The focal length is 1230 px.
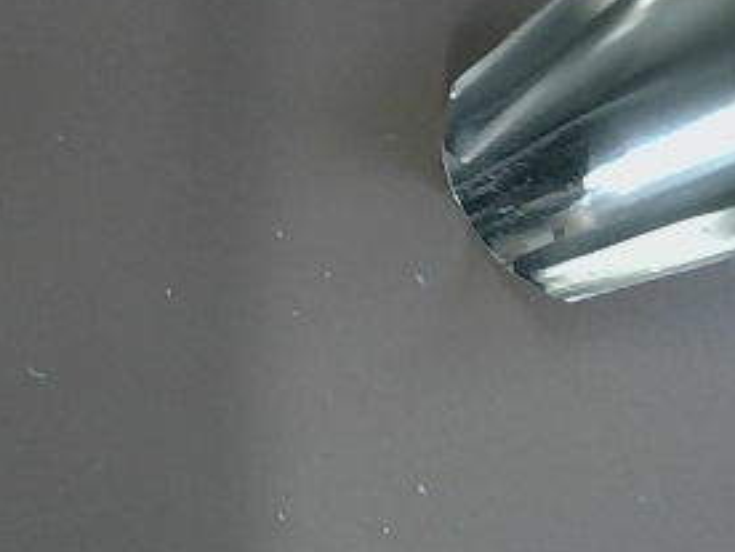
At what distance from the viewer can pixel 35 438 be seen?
37.2 cm

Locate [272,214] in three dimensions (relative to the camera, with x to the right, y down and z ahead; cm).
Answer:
(-2.8, -1.8, 36.5)

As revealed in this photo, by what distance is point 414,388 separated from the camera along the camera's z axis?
1.209 feet

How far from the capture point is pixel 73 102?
364mm

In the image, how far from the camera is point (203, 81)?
0.363m

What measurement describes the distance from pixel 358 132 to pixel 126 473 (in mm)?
124

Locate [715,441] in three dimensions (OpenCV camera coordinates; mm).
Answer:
(102, 48, 368)

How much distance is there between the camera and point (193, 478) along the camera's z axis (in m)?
0.372

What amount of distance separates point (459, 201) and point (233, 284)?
72 millimetres

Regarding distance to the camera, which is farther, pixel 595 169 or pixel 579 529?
pixel 579 529

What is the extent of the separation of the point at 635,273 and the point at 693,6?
2.99 inches

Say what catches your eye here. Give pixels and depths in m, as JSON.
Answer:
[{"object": "metal scoop", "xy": [723, 70], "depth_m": 0.338}]

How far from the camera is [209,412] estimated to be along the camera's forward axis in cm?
37.1

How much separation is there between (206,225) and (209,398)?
0.170 feet

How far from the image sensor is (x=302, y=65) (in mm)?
362

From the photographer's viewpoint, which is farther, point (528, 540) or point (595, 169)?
point (528, 540)

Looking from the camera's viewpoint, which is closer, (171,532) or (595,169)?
(595,169)

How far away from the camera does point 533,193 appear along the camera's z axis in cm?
35.2
